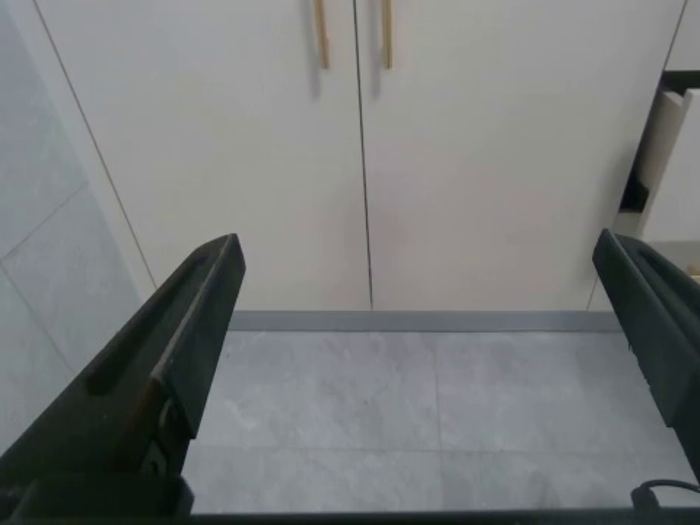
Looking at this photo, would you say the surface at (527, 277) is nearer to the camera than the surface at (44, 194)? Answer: no
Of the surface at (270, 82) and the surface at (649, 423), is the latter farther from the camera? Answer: yes
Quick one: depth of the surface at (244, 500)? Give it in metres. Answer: roughly 0.799 metres
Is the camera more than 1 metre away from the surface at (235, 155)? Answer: no
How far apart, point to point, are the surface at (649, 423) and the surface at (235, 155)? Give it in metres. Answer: roughly 0.876 metres
